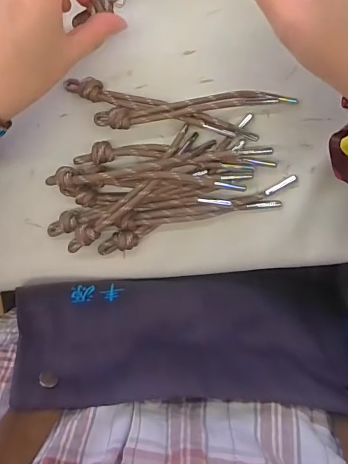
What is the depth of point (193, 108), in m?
0.278
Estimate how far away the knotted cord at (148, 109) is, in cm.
29.0
